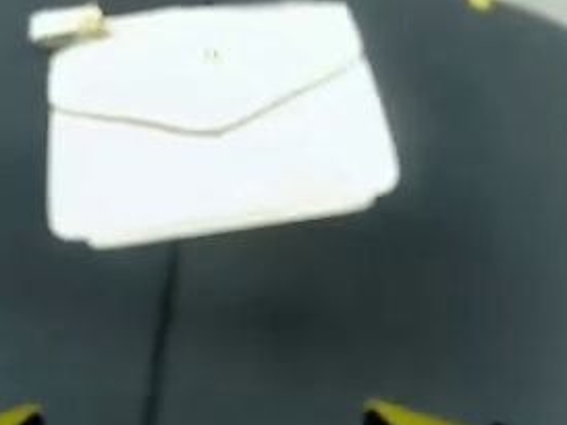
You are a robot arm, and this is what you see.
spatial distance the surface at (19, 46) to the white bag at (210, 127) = 21.0 centimeters
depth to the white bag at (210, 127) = 23.6 centimeters
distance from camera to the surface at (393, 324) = 29.1 centimeters
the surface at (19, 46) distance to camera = 30.2 centimeters
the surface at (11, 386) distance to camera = 27.1 centimeters
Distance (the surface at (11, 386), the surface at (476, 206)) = 37.4 centimeters
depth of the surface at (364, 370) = 28.6 centimeters
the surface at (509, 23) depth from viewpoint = 32.4 centimeters
